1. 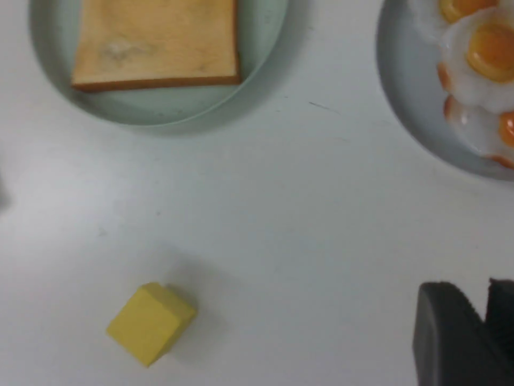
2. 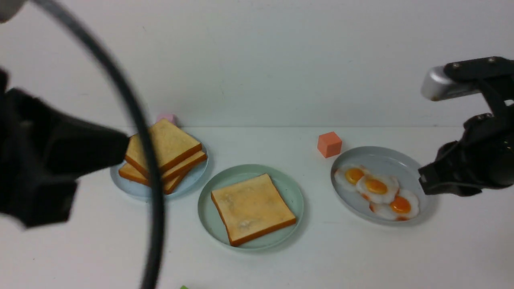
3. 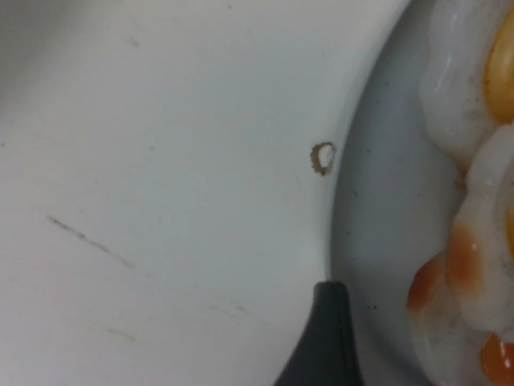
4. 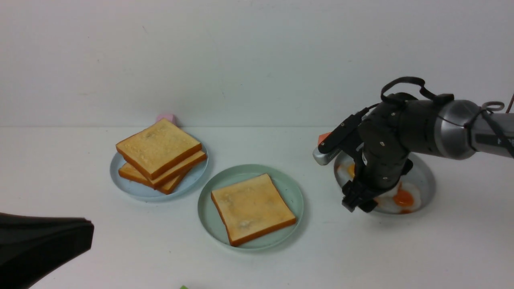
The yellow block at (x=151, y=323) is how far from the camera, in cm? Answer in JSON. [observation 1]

{"value_cm": 30.1}

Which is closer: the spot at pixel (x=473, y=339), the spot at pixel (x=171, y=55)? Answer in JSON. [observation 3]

{"value": "spot at pixel (x=171, y=55)"}

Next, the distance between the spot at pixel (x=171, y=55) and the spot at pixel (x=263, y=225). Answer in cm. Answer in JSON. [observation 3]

{"value_cm": 4.9}

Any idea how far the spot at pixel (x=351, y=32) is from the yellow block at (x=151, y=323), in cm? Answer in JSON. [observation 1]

{"value_cm": 24.0}

